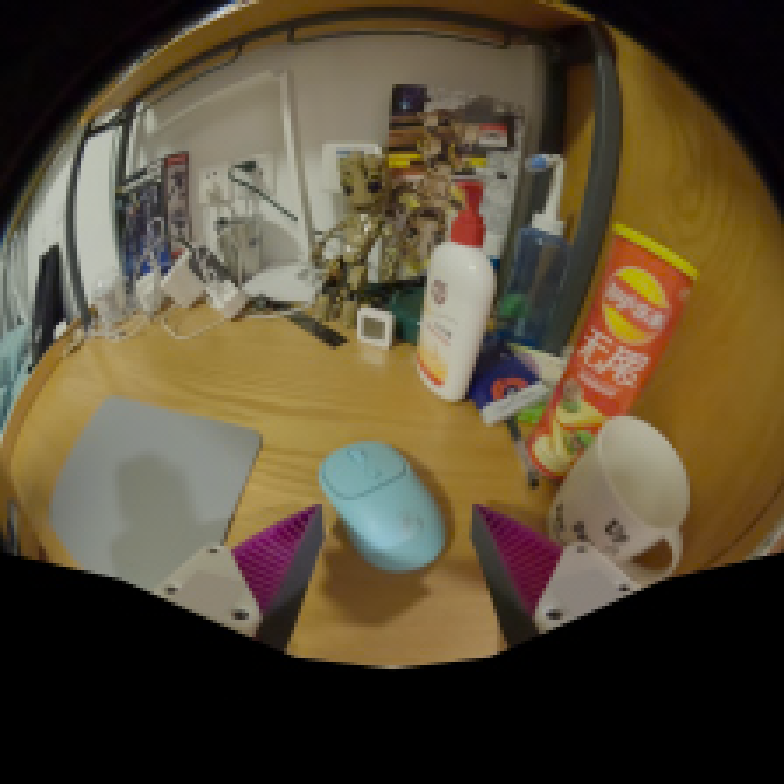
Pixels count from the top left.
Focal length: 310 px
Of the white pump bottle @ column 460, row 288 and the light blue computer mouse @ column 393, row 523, the white pump bottle is taller.
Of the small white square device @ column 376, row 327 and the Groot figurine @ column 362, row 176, the Groot figurine is taller.
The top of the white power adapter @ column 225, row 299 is four centimetres above the table.
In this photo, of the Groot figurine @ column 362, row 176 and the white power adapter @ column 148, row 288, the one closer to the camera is the Groot figurine.
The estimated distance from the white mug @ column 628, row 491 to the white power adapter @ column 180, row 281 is sixty-four centimetres.
